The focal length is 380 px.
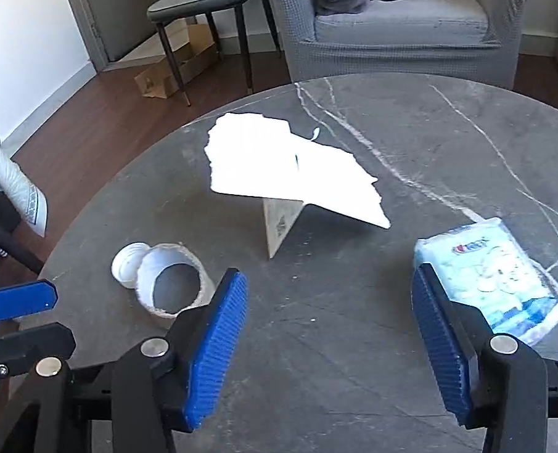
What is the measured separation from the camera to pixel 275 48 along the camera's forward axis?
1.633m

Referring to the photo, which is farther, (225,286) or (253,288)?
(253,288)

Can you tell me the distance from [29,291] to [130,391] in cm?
16.3

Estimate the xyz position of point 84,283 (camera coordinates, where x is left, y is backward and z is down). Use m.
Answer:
(0.138, -0.242, 0.044)

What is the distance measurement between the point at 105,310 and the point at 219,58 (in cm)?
170.7

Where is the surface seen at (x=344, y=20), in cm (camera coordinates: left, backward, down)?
(-16.1, -87.1, -53.6)

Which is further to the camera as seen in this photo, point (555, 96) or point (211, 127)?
point (555, 96)

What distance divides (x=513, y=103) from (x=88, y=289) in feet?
1.205

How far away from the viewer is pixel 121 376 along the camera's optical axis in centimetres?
7.2

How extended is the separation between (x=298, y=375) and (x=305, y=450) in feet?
0.126

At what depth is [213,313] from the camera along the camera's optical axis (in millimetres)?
98

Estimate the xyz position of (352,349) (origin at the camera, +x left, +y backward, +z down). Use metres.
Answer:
(-0.034, -0.176, 0.061)

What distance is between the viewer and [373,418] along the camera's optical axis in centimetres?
15.1

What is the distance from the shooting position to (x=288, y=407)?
0.164m

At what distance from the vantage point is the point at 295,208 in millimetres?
200

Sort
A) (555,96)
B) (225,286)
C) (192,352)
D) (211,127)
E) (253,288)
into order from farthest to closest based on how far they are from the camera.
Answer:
(555,96)
(211,127)
(253,288)
(225,286)
(192,352)

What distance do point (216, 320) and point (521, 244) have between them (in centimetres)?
17.9

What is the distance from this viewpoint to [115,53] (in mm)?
2149

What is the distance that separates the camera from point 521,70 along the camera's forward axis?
1.173 m

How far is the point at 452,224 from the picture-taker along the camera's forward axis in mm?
208

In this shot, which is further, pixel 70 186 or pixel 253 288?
pixel 70 186

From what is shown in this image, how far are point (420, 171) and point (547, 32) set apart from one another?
156.0 centimetres

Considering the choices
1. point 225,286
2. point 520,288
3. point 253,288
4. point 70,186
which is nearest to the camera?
point 225,286
